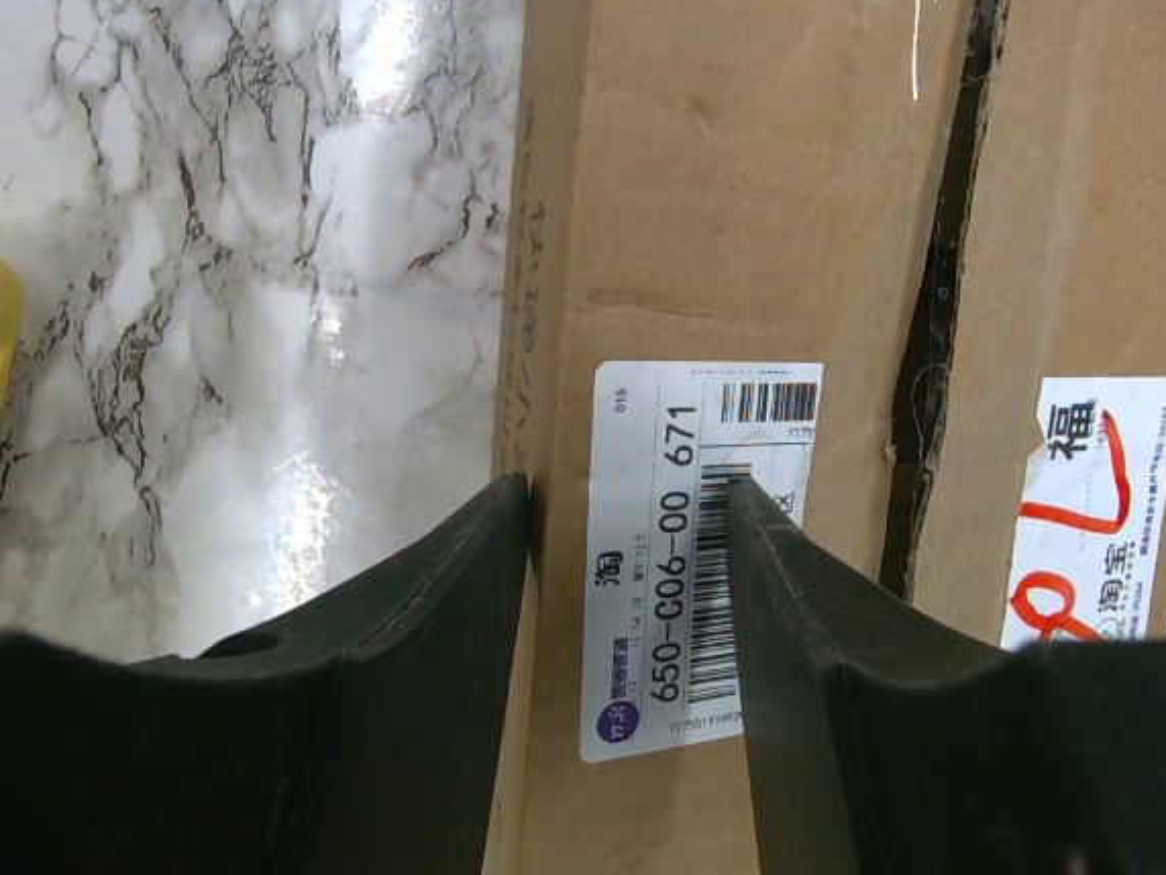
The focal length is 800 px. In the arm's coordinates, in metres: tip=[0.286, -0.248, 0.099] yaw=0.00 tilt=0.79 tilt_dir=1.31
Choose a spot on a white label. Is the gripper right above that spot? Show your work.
White label: pixel (681, 427)
Spot straight below the gripper: (623, 495)
Offset right in the picture ≈ 0.008 m
Offset up in the picture ≈ 0.014 m
Picture right, in the arm's axes = (cos(yaw), sin(yaw)) = (cos(0.00), sin(0.00)) = (1.000, 0.000)
Picture up, in the arm's axes = (-sin(yaw), cos(yaw)) = (0.000, 1.000)
Move = offset right * picture right + offset up * picture up = 0.008 * (1.000, 0.000) + 0.014 * (0.000, 1.000) = (0.008, 0.014) m
New position = tip + move = (0.286, -0.248) + (0.008, 0.014) = (0.294, -0.234) m
Length of the move = sqrt(0.008^2 + 0.014^2) = 0.016 m
Lined up (within 0.02 m)? 0.016 < 0.02, so yes
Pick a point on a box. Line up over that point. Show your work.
Box: pixel (740, 78)
Spot straight below the gripper: (623, 495)
Offset right in the picture ≈ 0.018 m
Offset up in the picture ≈ 0.073 m
Picture right, in the arm's axes = (cos(yaw), sin(yaw)) = (cos(0.00), sin(0.00)) = (1.000, 0.000)
Picture up, in the arm's axes = (-sin(yaw), cos(yaw)) = (0.000, 1.000)
Move = offset right * picture right + offset up * picture up = 0.018 * (1.000, 0.000) + 0.073 * (0.000, 1.000) = (0.018, 0.073) m
New position = tip + move = (0.286, -0.248) + (0.018, 0.073) = (0.304, -0.175) m
Length of the move = sqrt(0.018^2 + 0.073^2) = 0.075 m
Already lined up (within 0.02 m)? 0.075 >= 0.02, so no
